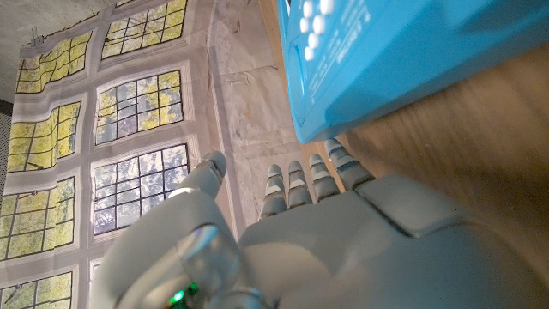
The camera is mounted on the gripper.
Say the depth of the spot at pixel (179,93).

558 millimeters or so.

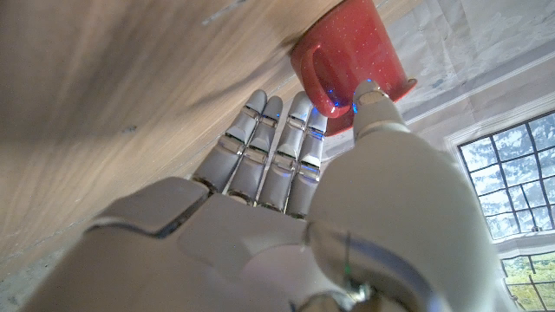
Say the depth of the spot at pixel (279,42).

142 millimeters or so.

